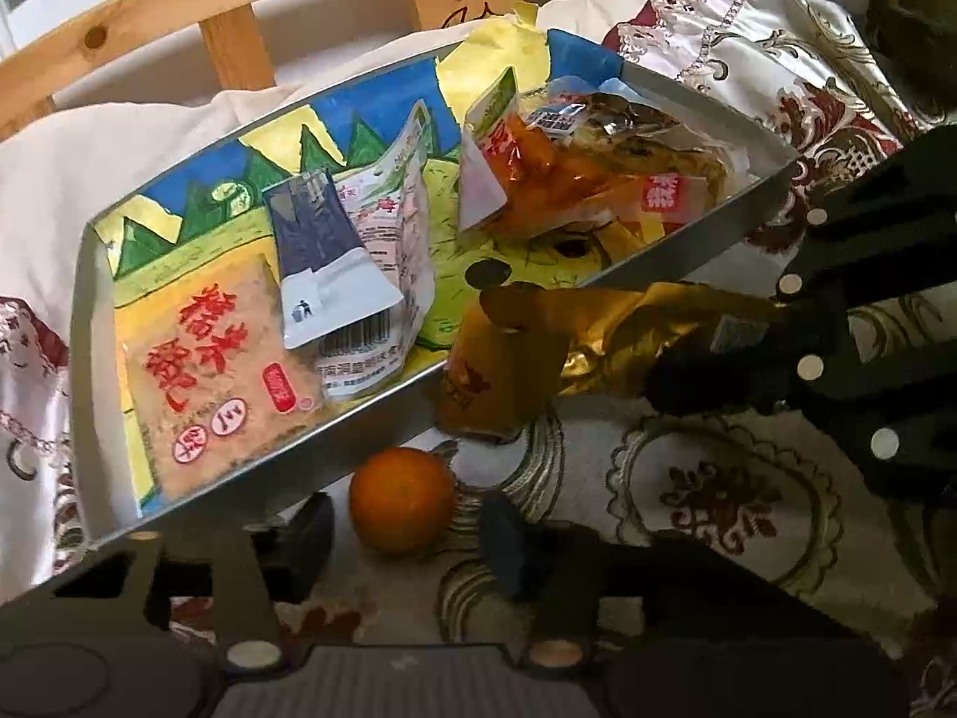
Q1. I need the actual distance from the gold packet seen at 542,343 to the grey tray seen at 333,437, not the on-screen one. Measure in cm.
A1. ~6.8 centimeters.

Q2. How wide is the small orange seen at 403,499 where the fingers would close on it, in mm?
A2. ~33 millimeters.

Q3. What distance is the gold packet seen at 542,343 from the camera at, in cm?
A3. ~13.8 centimeters.

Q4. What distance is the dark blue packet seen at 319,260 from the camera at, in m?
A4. ~0.208 meters.

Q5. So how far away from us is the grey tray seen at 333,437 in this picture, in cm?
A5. ~15.7 centimeters.

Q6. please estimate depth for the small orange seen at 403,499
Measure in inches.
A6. ~5.9 inches.

